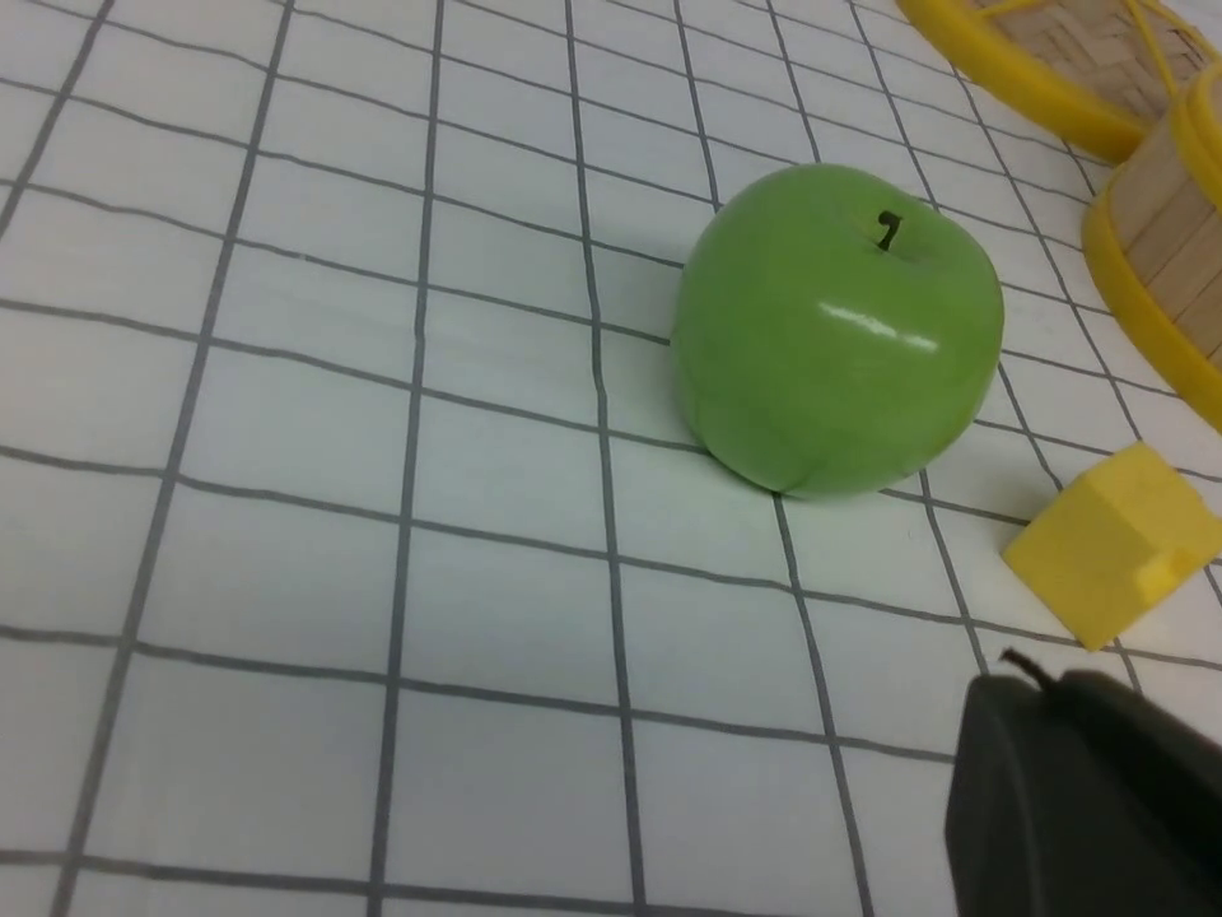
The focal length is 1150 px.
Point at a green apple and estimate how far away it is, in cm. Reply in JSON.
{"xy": [838, 327], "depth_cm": 24.0}
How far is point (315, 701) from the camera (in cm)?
19.7
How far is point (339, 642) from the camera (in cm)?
20.6
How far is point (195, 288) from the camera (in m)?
0.25
